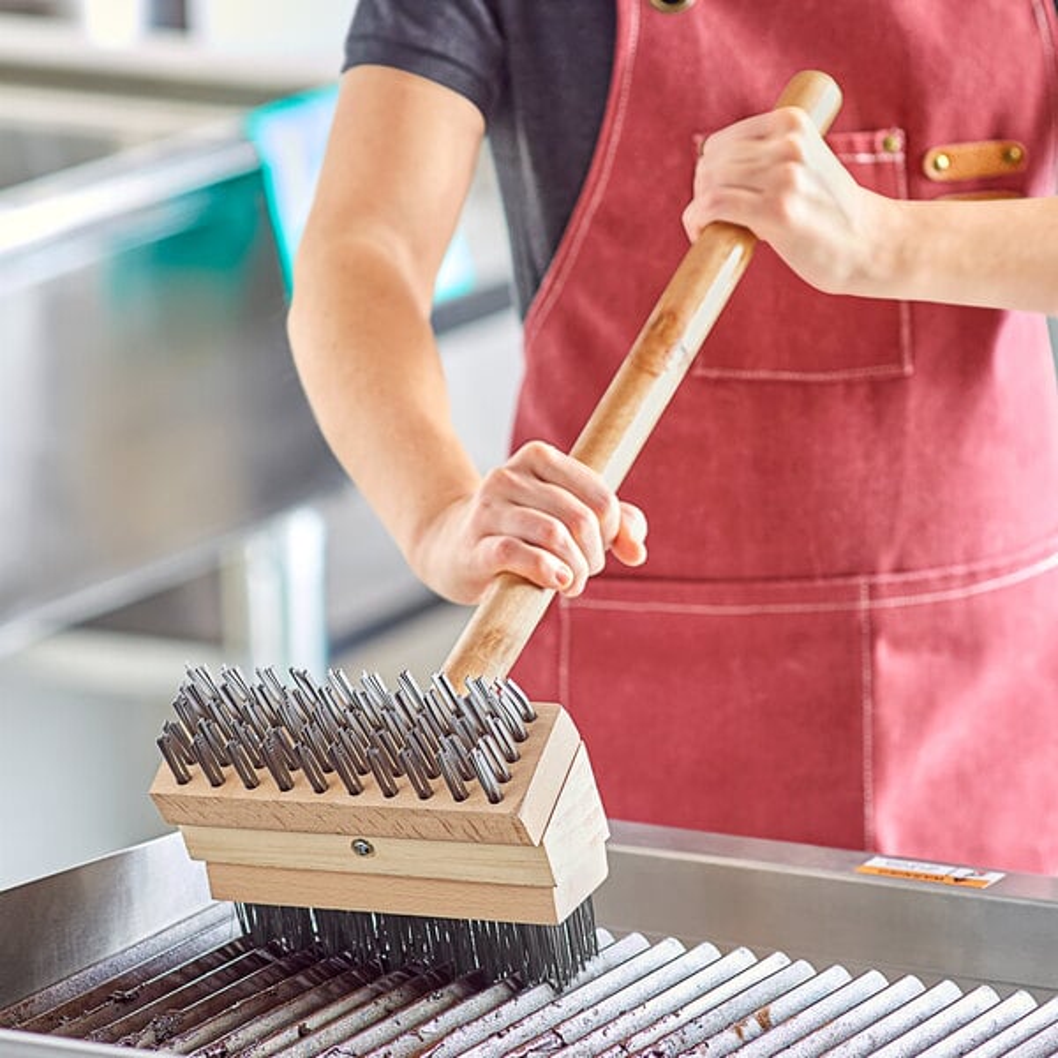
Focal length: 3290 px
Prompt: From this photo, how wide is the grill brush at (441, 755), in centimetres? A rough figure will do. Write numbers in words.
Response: twenty-two centimetres

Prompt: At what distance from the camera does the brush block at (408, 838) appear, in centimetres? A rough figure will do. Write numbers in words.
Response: one hundred sixty-two centimetres

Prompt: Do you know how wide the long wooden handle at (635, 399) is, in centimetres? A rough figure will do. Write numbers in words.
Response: three centimetres

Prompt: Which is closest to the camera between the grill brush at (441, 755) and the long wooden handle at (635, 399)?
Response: the grill brush

